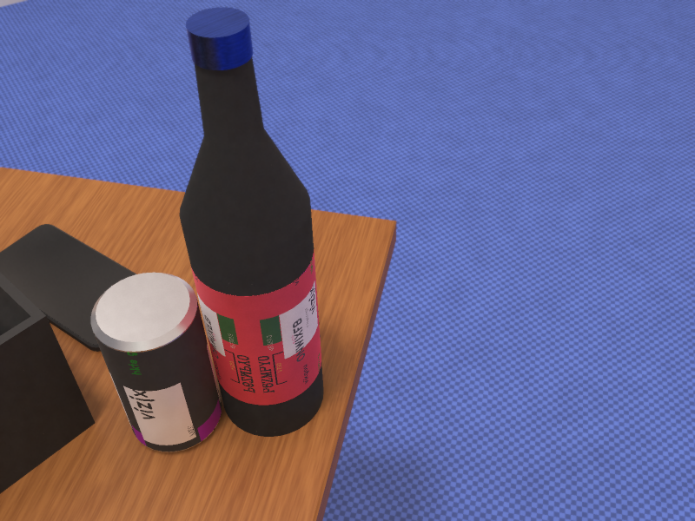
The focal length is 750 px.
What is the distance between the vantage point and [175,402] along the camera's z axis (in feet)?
1.615

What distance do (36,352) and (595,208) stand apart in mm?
1602

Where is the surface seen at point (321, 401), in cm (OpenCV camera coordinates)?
(-2.0, 10.5, 55.9)

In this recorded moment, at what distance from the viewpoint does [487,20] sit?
2.538 m

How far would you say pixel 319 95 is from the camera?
2.233 m

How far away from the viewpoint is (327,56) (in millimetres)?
2392

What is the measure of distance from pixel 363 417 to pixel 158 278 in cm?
100.4

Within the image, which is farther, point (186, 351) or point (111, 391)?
point (111, 391)

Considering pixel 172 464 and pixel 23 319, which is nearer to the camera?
pixel 23 319

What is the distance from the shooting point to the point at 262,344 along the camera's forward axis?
468mm

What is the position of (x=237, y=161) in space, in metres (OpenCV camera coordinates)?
(-0.057, -0.052, 0.393)

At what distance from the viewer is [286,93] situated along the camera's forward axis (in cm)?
224.3

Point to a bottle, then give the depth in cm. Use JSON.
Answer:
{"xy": [249, 241], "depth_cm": 40.9}

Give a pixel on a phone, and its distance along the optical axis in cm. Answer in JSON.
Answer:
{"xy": [62, 278], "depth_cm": 64.8}

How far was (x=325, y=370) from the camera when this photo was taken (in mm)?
583

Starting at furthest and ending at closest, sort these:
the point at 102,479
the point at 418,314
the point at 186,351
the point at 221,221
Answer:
1. the point at 418,314
2. the point at 102,479
3. the point at 186,351
4. the point at 221,221

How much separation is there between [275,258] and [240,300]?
1.46 inches

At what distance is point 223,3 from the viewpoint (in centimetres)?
266.4

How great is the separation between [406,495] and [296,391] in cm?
88.0
